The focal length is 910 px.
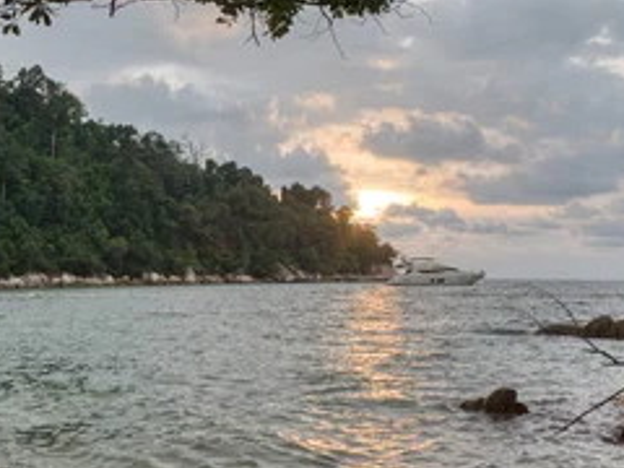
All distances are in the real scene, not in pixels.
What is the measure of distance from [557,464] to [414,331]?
111ft

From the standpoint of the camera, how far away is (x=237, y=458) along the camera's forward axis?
1295cm

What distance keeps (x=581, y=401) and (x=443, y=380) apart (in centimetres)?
510

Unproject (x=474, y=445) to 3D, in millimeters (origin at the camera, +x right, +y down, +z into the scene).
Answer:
(2598, 3407, 14367)

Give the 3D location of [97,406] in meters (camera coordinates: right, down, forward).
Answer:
(-4.50, 3.63, 18.64)

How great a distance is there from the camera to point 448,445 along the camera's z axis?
14372 mm

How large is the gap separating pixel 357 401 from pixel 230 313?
44.7 m

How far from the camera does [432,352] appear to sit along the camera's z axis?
3321 centimetres

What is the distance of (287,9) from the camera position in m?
10.5

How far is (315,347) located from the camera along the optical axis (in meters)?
36.5

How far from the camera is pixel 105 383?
22975 millimetres

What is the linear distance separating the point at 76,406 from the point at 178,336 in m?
22.3

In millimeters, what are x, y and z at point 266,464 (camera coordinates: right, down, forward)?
(-650, 3271, 12622)

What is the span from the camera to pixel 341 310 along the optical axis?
70.9 meters

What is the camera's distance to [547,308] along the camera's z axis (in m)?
74.2

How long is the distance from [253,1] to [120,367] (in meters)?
18.6

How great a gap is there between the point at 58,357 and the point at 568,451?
68.0 ft

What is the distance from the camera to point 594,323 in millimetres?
38920
